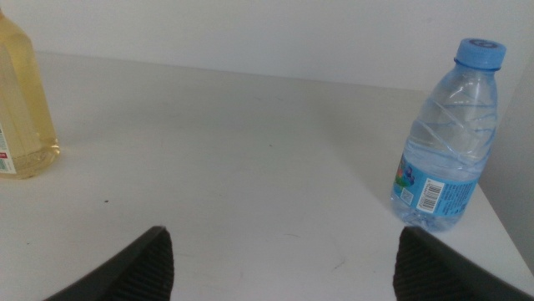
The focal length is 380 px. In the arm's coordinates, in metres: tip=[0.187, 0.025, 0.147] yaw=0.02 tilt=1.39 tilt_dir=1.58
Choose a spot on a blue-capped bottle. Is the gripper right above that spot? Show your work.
Blue-capped bottle: at (446, 138)
Where the gripper would land: below the picture
Error right in the picture ≈ 0.138 m
Error up in the picture ≈ 0.176 m
Picture right, in the arm's axes = (cos(yaw), sin(yaw)) = (cos(0.02), sin(0.02)) = (1.000, 0.020)
Picture up, in the arm's axes = (-sin(yaw), cos(yaw)) = (-0.020, 1.000)
Move = error right × picture right + error up × picture up = 0.138 × (1.000, 0.020) + 0.176 × (-0.020, 1.000) = (0.134, 0.179) m
Goal = tip + move = (0.187, 0.025) + (0.134, 0.179) = (0.321, 0.204) m
Distance to move = √(0.134² + 0.179²) = 0.224 m
Lined up (within 0.02 m)? 0.224 ≥ 0.02, so no
